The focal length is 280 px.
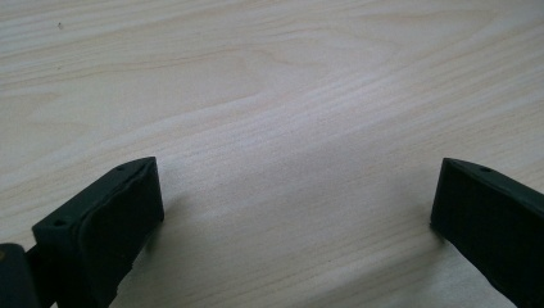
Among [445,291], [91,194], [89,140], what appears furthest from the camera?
[89,140]

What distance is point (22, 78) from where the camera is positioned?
0.409 feet

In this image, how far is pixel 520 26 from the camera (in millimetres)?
136

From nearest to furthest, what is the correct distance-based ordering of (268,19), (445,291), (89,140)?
1. (445,291)
2. (89,140)
3. (268,19)

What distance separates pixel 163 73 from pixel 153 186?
6.6 centimetres

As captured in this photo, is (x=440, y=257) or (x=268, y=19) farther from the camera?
(x=268, y=19)

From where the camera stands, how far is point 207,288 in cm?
8.7

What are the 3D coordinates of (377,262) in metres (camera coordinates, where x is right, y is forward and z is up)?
(0.034, 0.090, -0.035)

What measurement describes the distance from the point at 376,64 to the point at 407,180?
0.183 feet

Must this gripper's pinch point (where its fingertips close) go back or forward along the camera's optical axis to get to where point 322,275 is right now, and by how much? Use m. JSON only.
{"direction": "back", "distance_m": 0.025}

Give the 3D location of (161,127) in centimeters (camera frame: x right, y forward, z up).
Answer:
(-4.5, 11.3, 1.1)

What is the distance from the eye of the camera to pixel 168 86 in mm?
122

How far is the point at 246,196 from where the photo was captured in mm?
100

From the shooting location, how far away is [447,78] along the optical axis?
12.3 centimetres

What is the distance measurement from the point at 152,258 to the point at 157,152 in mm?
39

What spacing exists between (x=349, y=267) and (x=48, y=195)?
0.109 meters

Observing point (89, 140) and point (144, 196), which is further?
point (89, 140)

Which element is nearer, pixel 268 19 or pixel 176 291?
pixel 176 291

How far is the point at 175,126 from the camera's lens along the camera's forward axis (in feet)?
0.370

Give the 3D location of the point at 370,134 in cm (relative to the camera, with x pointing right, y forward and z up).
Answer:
(3.9, 11.1, 0.8)

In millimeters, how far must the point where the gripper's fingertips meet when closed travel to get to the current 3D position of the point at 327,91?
38

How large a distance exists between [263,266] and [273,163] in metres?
0.036

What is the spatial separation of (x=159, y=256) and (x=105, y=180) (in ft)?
0.113

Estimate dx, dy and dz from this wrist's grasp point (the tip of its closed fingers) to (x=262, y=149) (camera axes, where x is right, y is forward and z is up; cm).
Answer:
(-1.3, -0.6, 0.9)

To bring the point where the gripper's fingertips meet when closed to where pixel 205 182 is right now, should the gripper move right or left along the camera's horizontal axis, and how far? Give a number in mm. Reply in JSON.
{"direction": "left", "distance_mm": 34}

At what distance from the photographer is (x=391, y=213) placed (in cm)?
9.7

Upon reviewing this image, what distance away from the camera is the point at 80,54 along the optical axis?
0.430 feet
